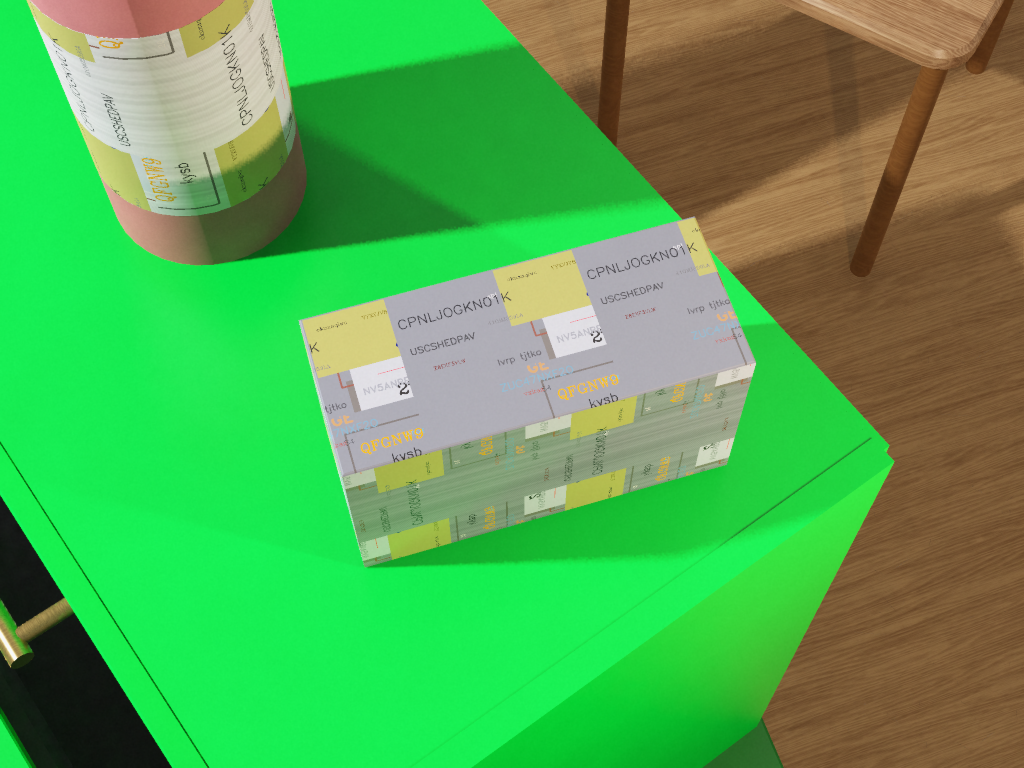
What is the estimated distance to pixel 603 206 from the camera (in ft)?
2.341

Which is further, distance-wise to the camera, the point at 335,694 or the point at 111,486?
the point at 111,486

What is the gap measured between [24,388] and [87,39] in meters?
0.174

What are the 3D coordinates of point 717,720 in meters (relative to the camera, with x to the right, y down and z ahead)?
(0.117, 0.191, 0.905)

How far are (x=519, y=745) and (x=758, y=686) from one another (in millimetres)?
313

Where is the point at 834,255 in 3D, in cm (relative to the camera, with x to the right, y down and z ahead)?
(42.3, -16.9, 209.0)

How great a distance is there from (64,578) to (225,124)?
0.645 feet

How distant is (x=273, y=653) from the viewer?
62.1 centimetres

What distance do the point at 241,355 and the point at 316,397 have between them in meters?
0.039

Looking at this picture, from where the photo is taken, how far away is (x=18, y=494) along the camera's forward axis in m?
0.668

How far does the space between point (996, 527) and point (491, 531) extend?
1410 millimetres

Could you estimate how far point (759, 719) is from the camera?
101.7 centimetres

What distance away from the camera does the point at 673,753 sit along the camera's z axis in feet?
2.942

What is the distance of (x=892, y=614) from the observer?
6.133ft

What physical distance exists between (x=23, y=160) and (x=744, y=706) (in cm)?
50.4

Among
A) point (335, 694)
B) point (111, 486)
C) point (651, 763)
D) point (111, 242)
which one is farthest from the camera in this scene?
point (651, 763)

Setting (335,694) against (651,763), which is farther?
(651,763)

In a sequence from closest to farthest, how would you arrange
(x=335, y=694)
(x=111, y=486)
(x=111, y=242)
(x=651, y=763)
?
(x=335, y=694)
(x=111, y=486)
(x=111, y=242)
(x=651, y=763)

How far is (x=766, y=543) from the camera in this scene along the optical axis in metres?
0.640

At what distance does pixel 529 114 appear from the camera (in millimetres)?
736

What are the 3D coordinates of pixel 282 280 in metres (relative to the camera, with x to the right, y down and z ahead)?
(-0.100, -0.045, 0.697)

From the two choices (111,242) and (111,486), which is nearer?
(111,486)

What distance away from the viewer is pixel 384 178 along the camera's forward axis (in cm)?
72.1
